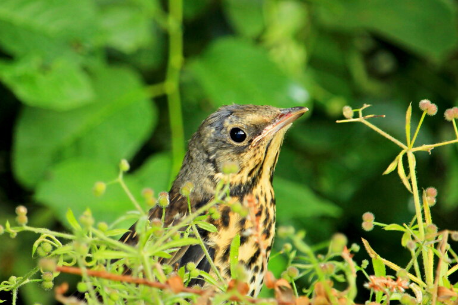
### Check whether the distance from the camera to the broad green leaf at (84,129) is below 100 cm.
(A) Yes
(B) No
(A)

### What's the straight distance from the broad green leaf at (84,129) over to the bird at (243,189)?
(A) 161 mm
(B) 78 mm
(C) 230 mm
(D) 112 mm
(D)

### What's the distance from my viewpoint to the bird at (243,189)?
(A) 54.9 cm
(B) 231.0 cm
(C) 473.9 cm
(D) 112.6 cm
(A)

